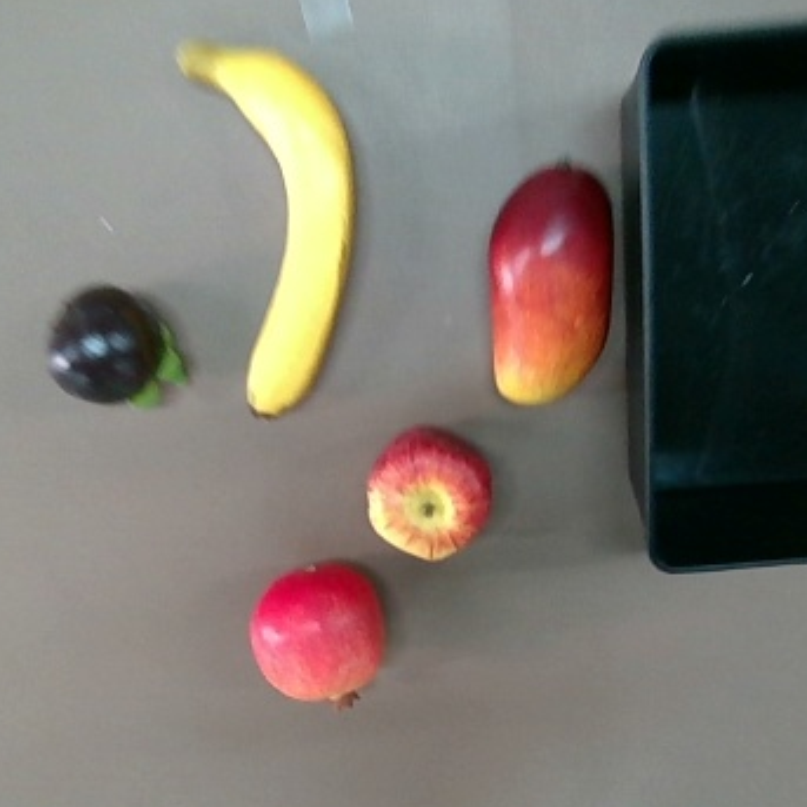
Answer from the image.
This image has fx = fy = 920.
(1) Seen from the camera, does reaching the apple at (429,492) from its left put the hand between the banana at (295,215) and the apple at (429,492)? Format: JSON
Solution: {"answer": "yes"}
(2) In pixel coordinates, is x of the banana at (295,215) minus x of the apple at (429,492) negative or positive? Format: JSON
Solution: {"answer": "negative"}
(3) To get the box at (674,537) out of the picture by the shortest sideways route, do I slide it right or left? Format: JSON
Solution: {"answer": "right"}
